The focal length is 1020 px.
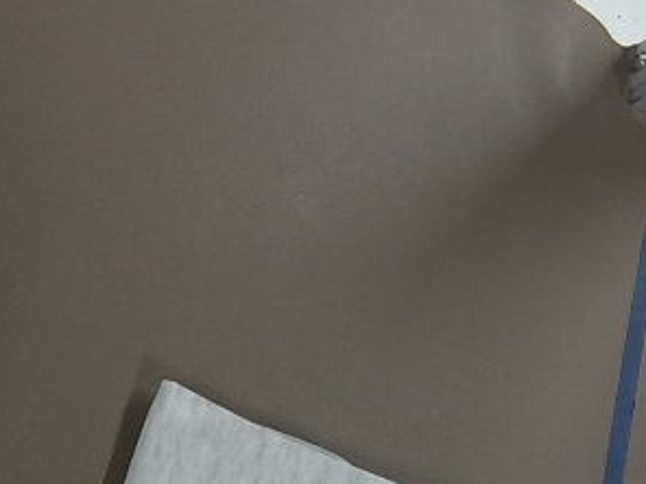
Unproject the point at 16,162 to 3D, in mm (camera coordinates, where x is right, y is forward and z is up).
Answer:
(-93, 306, 24)

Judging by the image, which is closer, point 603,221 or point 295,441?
point 295,441

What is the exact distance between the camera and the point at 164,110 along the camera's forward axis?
33.9cm

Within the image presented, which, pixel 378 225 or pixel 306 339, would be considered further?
pixel 378 225

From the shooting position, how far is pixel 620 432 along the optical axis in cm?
40.1

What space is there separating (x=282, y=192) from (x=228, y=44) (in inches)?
2.21

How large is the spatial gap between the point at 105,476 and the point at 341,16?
0.197m

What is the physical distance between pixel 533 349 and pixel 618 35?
32.7cm

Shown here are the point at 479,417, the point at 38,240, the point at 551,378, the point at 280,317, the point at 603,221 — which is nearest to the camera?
the point at 38,240

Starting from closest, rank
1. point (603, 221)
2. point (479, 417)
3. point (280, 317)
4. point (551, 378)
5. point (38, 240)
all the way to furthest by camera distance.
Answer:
point (38, 240) → point (280, 317) → point (479, 417) → point (551, 378) → point (603, 221)

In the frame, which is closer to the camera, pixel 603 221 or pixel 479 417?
pixel 479 417

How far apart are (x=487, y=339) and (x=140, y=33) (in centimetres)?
16.6

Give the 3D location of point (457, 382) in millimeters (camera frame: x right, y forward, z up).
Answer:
(48, 367, -51)

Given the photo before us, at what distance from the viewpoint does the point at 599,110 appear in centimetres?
44.9

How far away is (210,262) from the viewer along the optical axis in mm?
330

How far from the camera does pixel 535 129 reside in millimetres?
427

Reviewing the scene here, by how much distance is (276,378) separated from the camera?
330 millimetres

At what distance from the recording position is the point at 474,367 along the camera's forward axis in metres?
0.373

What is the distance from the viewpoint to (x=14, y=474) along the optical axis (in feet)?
0.911

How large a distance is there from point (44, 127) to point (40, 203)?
25 mm

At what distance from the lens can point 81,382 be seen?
0.296 m

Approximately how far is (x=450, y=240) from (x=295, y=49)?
0.092 meters

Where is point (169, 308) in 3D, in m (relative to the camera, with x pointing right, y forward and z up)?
(-0.048, 0.317, -0.021)
